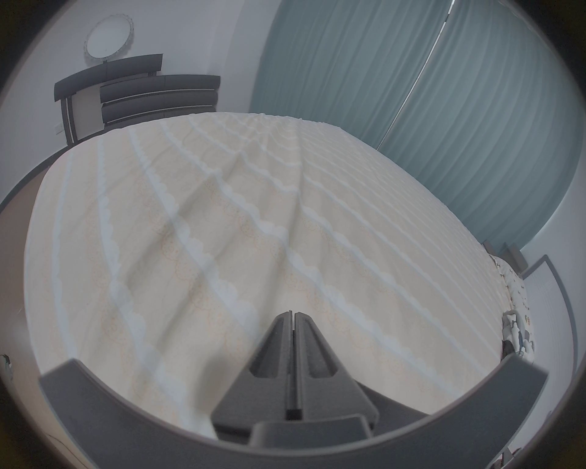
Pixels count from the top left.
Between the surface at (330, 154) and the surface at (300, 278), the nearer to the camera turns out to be the surface at (300, 278).
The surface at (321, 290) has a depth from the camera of 15 centimetres.
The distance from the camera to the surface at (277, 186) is 24 centimetres.
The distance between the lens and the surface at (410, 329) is 15 centimetres.
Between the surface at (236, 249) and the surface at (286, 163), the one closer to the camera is the surface at (236, 249).
